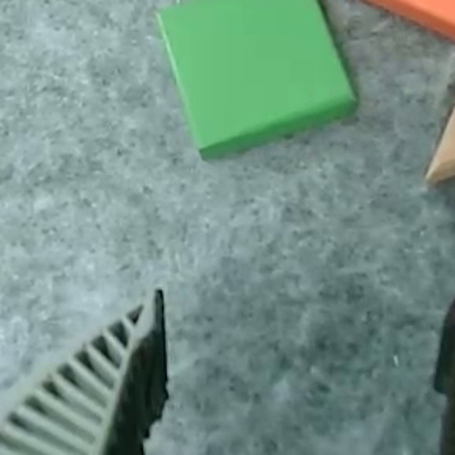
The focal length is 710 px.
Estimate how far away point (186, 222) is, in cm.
14.4
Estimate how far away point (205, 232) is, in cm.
14.3
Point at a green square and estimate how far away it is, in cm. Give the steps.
Position in the image: (257, 59)
Endpoints: (178, 86), (332, 36)
Apparent size = √((332 − 178)² + (86 − 36)²) = 162 px
Physical size ≈ 3.2 cm
Depth = focal length × physical size ÷ apparent size = 710 × 3.2 ÷ 162 = 14.0 cm
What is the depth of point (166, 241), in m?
0.143
